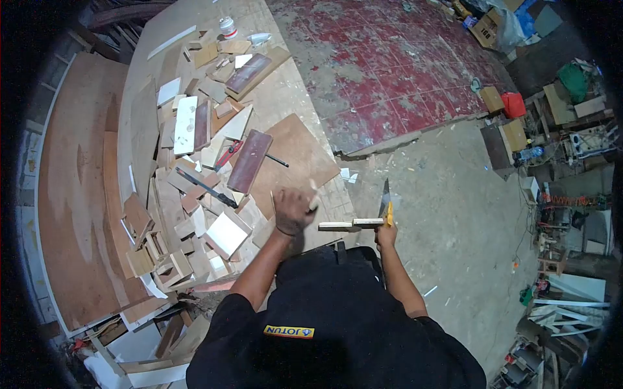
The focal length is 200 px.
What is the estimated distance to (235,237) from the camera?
680 millimetres

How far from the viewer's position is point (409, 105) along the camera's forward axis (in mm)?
1339

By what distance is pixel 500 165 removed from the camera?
150.1 cm

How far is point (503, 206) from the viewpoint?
1517mm

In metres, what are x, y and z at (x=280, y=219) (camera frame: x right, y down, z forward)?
(-0.098, 0.043, 0.459)

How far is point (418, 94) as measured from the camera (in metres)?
1.35

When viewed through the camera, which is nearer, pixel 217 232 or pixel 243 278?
pixel 243 278

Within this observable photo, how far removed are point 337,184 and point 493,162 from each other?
196.2cm

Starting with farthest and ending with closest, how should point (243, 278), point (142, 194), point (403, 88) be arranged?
point (403, 88)
point (142, 194)
point (243, 278)

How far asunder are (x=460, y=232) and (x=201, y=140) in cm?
203.1

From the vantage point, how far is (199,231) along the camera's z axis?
675 mm

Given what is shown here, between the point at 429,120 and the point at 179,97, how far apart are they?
1.70 meters

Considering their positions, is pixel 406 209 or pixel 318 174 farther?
pixel 406 209

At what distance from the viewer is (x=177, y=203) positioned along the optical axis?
2.190 ft

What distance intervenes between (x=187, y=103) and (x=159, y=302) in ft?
4.97

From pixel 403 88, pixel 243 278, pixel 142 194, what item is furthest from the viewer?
pixel 403 88

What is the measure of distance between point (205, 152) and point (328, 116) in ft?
3.04

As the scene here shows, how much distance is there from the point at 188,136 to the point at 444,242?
76.15 inches

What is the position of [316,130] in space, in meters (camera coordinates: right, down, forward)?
(-0.022, -0.270, 0.732)

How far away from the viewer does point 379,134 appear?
132.9 centimetres

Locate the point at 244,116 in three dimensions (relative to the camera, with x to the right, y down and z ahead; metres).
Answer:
(-0.311, -0.337, 0.701)

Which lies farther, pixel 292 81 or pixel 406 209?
pixel 406 209

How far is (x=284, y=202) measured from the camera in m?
0.44
